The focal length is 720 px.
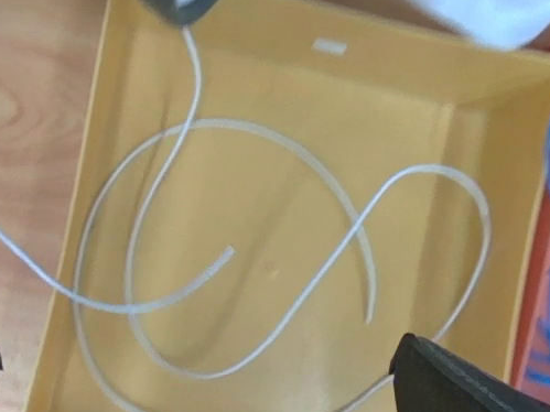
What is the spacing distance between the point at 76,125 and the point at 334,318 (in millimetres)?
146

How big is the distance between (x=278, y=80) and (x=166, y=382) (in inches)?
5.79

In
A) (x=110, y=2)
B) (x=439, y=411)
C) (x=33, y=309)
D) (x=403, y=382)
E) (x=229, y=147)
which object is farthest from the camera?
(x=229, y=147)

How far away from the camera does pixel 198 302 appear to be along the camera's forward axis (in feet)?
1.038

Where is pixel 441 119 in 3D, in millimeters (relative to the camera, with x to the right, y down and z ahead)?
(78, -40, 355)

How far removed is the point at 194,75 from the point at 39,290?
0.393 ft

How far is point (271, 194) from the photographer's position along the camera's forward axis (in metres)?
0.331

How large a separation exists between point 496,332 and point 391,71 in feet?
0.397

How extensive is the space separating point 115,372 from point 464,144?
0.640 feet

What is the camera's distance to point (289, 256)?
329 millimetres

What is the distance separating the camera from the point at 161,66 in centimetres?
32.8

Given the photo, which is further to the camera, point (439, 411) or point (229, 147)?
point (229, 147)

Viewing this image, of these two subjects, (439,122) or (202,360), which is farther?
(439,122)

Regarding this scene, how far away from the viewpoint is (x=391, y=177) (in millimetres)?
345

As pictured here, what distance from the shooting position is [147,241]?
0.315m

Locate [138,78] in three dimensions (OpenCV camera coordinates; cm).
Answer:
(-6.2, -5.7, 32.4)

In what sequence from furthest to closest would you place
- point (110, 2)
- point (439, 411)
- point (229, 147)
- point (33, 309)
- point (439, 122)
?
point (439, 122)
point (229, 147)
point (33, 309)
point (110, 2)
point (439, 411)

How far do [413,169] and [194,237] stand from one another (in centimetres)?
10.9

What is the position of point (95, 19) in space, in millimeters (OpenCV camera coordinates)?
(-82, -84, 325)

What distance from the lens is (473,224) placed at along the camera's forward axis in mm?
342

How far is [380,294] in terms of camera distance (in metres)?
0.336

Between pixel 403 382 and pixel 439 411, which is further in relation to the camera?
pixel 403 382

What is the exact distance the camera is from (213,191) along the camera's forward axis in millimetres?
325
